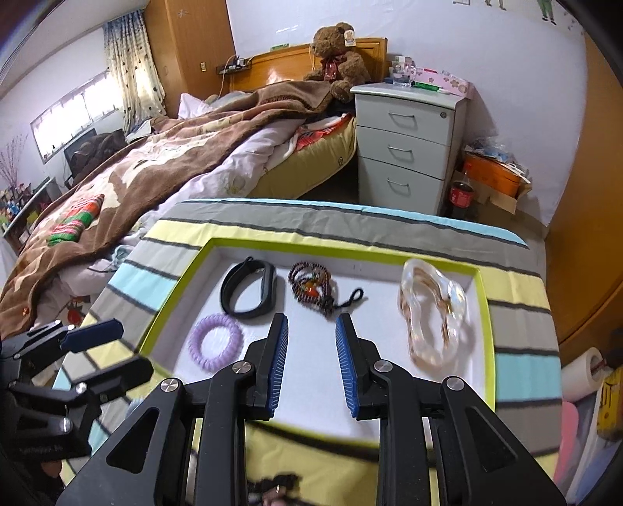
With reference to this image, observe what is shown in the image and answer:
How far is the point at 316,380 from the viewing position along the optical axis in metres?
0.167

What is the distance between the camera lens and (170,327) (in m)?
0.196

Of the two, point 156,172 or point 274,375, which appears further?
point 156,172

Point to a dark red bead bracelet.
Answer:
(311, 288)

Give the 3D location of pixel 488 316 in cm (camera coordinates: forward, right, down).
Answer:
(14.6, 14.1, 4.3)

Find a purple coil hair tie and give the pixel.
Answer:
(214, 343)

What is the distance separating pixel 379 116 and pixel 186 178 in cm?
70.0

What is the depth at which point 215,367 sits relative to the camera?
0.175m

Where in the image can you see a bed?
[155,164]

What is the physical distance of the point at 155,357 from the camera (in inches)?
6.77

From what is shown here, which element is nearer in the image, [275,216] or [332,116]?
[275,216]

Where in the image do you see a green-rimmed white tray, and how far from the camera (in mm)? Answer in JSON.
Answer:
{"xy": [350, 253], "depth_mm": 215}

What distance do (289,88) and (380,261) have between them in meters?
1.014

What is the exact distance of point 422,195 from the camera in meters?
0.865

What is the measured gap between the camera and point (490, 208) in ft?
2.690

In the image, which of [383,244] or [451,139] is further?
[451,139]

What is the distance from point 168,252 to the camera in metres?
0.295

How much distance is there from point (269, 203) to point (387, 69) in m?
1.122

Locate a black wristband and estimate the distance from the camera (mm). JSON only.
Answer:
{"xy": [249, 290], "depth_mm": 232}

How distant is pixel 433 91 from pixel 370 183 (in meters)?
0.524

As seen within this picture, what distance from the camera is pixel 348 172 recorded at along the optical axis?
109.8cm

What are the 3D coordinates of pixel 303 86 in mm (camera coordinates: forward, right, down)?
(874, -29, -791)
